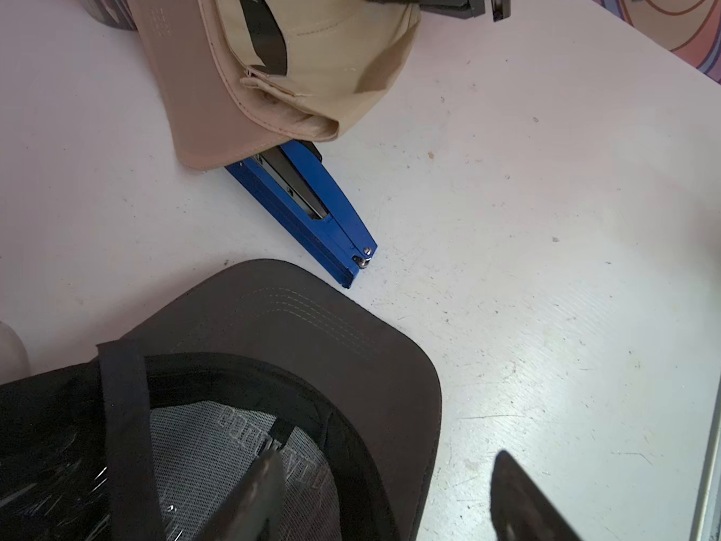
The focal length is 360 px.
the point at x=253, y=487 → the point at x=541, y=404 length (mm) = 261
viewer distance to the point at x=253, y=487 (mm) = 81
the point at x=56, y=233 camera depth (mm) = 278
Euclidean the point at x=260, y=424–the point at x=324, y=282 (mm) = 100
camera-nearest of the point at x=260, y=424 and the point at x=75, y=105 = point at x=260, y=424
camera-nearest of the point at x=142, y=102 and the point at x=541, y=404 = point at x=541, y=404
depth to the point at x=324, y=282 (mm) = 277
